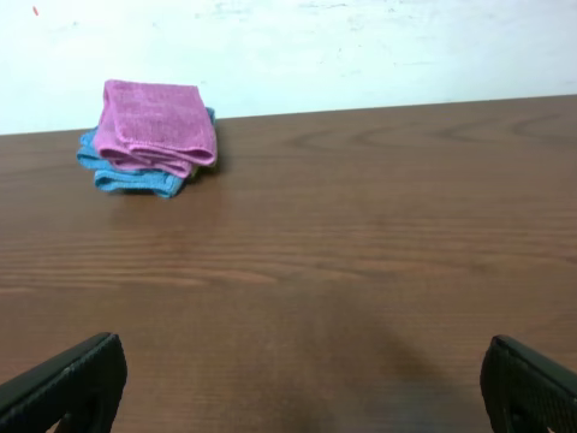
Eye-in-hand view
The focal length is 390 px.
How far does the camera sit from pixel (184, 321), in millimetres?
Approximately 307mm.
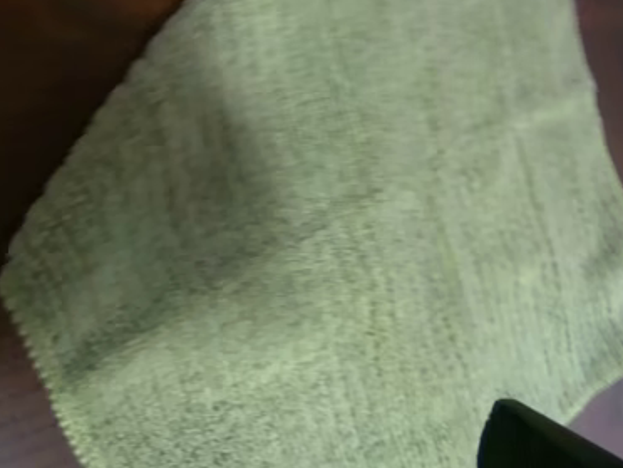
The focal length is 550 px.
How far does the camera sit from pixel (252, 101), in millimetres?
Approximately 163mm.
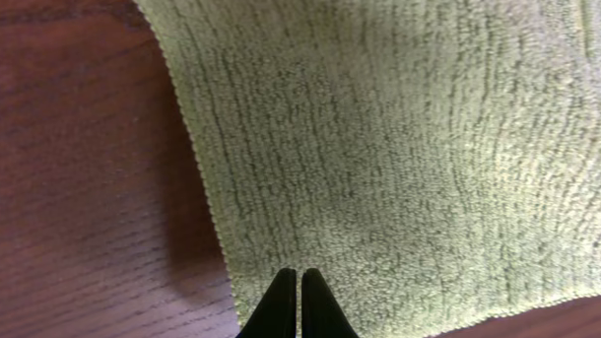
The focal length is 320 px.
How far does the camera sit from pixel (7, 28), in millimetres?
Approximately 92mm.
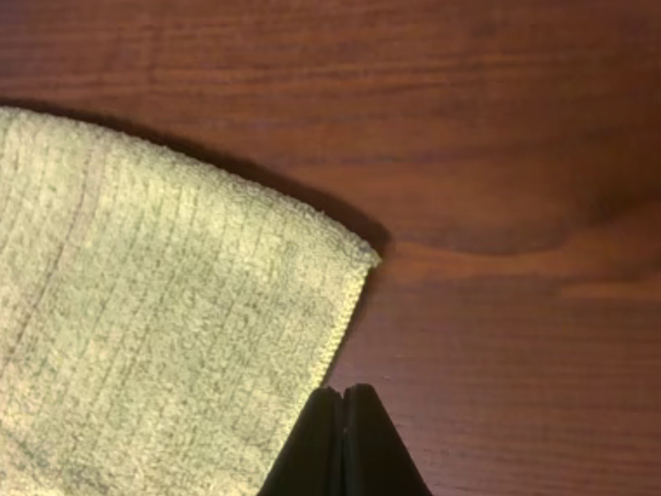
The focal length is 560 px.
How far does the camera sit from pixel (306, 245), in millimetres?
Approximately 218mm.
